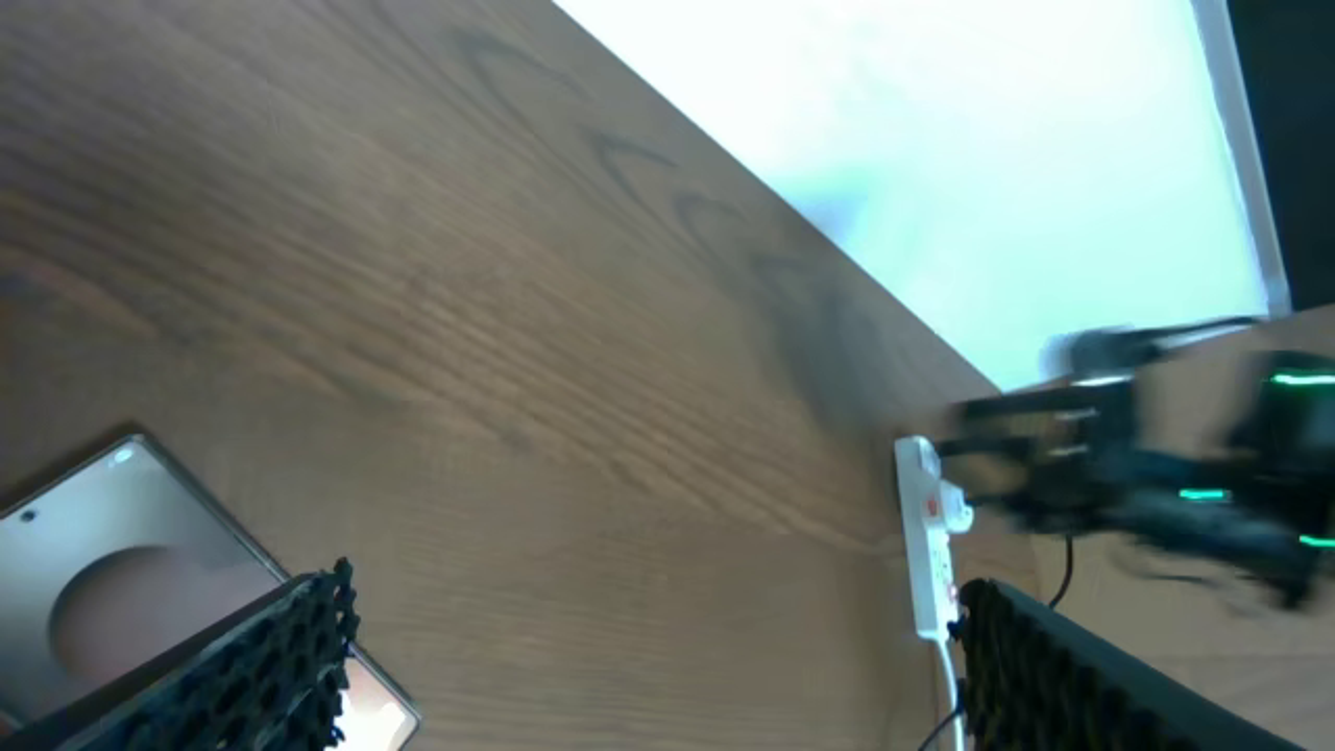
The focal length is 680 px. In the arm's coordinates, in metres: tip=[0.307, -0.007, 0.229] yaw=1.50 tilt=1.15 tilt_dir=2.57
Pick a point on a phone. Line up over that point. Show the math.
Phone: at (122, 543)
Going straight down, the gripper lands at: (177, 672)
Error right in the image ≈ -0.031 m
Error up in the image ≈ 0.039 m
Image right, in the arm's axes = (cos(yaw), sin(yaw)) = (cos(1.50), sin(1.50)) = (0.071, 0.997)
Image up, in the arm's axes = (-sin(yaw), cos(yaw)) = (-0.997, 0.071)
Move = error right × image right + error up × image up = -0.031 × (0.071, 0.997) + 0.039 × (-0.997, 0.071) = (-0.041, -0.028) m
Target = tip + move = (0.307, -0.007) + (-0.041, -0.028) = (0.266, -0.035) m
Length of the move = √((-0.041)² + (-0.028)²) = 0.050 m
Already lined up (within 0.02 m)? 0.050 ≥ 0.02, so no
